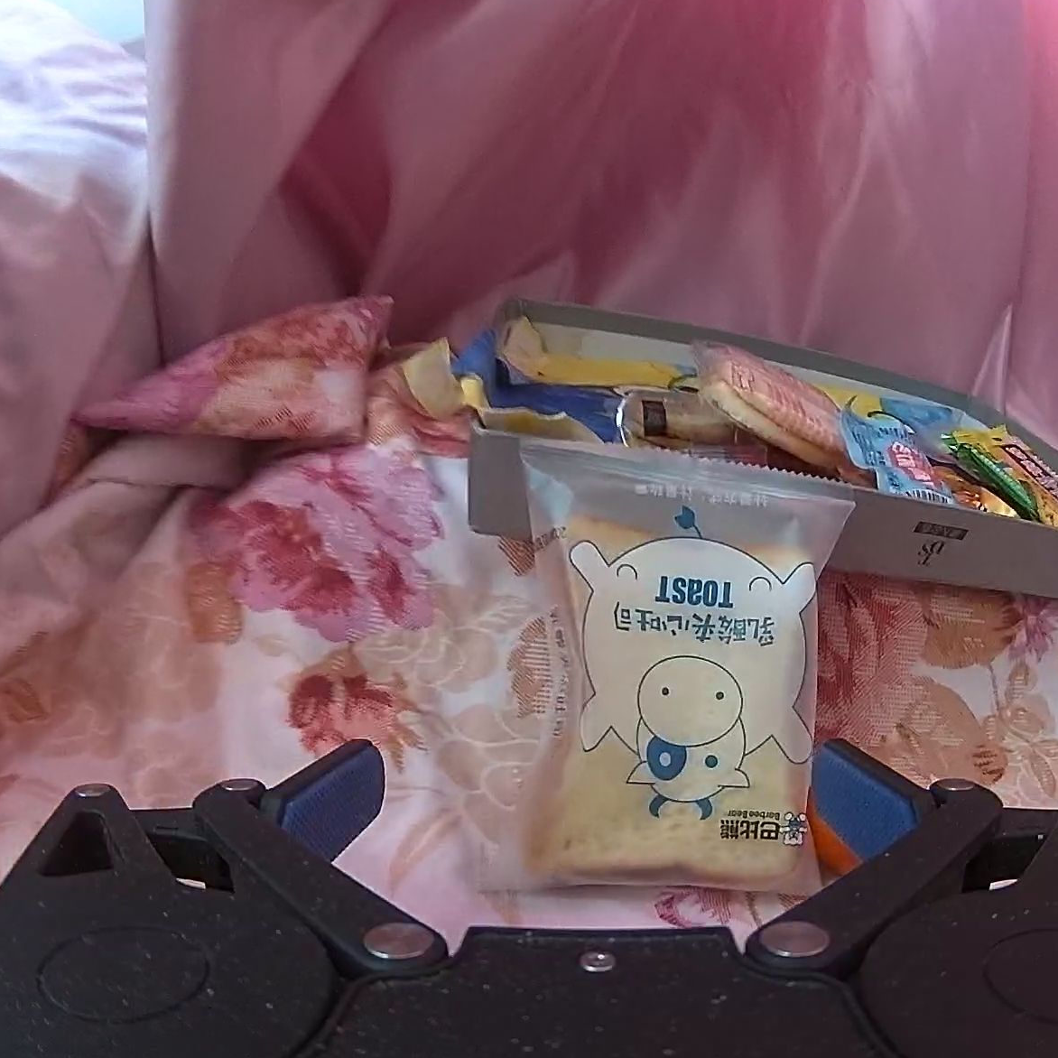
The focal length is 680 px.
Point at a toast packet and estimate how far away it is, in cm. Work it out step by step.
Location: (678, 570)
Edges: (649, 883), (689, 458)
Apparent size = √((689 − 649)² + (883 − 458)²) = 427 px
Physical size ≈ 12.2 cm
Depth = focal length × physical size ÷ apparent size = 680 × 12.2 ÷ 427 = 19.4 cm
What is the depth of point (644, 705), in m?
0.178
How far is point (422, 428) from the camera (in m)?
0.259
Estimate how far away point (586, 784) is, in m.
0.171
